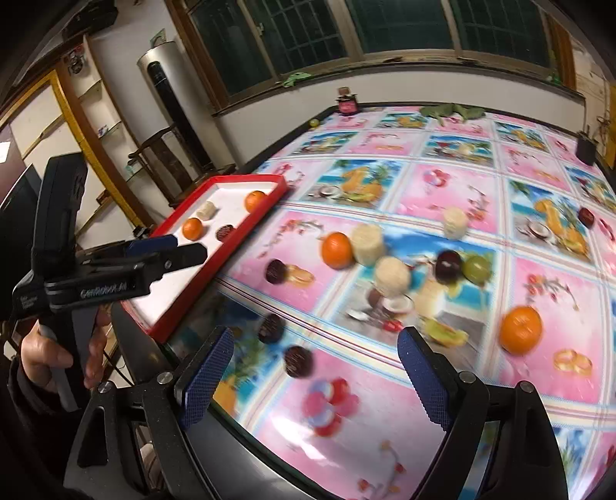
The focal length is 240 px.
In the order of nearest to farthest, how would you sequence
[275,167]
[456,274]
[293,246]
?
1. [456,274]
2. [293,246]
3. [275,167]

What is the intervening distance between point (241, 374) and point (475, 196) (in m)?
0.327

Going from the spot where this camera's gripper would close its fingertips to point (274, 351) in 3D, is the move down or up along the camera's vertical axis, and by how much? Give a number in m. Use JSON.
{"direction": "down", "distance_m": 0.039}

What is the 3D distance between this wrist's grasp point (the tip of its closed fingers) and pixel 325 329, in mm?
69

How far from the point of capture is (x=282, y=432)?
0.469 ft

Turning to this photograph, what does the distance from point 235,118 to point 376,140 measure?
1843 mm

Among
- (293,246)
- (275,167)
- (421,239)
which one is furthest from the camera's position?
(275,167)

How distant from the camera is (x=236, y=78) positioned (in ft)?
4.902

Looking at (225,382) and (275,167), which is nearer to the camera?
(225,382)

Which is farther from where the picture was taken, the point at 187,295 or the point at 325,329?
the point at 187,295

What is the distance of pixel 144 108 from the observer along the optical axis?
1265 mm

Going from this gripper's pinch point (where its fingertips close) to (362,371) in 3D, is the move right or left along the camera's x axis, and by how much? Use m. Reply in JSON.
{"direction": "right", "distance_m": 0.034}

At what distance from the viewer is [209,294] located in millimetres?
267

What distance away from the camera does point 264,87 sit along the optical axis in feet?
4.756

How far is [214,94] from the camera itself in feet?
5.149

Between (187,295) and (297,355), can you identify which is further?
(187,295)

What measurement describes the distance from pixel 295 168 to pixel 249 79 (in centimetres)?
178.8

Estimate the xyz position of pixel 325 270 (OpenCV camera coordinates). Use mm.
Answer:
(11, 6, 239)

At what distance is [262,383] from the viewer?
175 mm

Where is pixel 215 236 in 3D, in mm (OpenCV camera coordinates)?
(-151, -42, 336)

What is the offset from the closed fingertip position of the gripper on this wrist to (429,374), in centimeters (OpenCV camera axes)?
(4.2, 0.5, -5.4)

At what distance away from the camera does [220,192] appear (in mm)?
448

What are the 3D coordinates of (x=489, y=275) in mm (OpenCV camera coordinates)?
(159, 10, 173)

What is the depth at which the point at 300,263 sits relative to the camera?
0.255 m

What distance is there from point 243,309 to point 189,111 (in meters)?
2.034

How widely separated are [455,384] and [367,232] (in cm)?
15.8

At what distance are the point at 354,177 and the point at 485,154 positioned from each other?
0.240 metres
